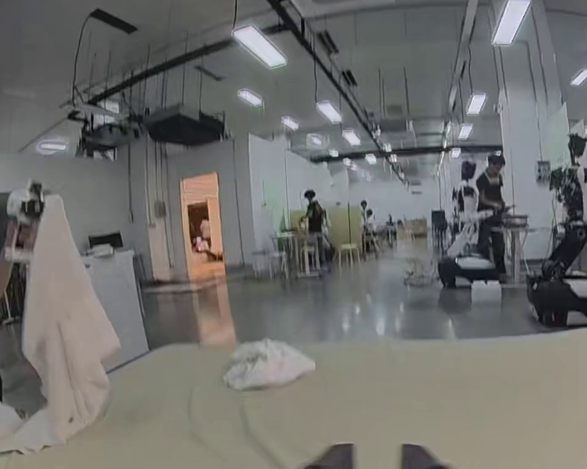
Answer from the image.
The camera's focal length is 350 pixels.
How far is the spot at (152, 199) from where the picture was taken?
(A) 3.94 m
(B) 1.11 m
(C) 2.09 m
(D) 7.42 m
D
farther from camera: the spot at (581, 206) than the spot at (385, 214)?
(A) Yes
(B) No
B
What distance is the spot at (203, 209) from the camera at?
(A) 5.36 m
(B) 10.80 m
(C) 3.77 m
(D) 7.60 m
D
